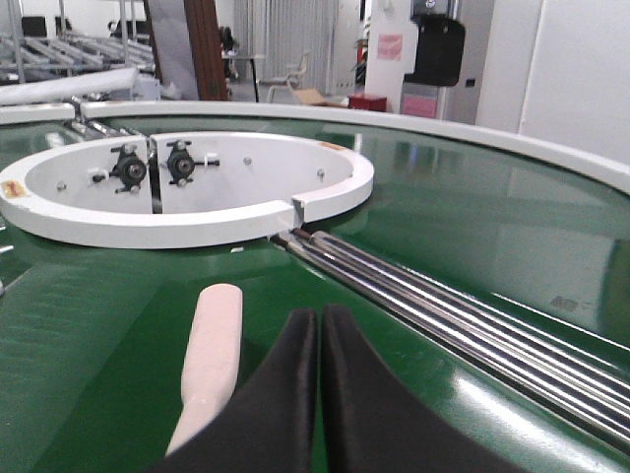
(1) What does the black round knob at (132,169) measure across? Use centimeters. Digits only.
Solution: 5.8
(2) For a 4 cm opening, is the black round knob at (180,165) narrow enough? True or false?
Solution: false
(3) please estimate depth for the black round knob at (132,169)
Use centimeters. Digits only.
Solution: 103.7
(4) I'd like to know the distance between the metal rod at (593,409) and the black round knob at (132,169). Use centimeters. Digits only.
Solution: 92.4
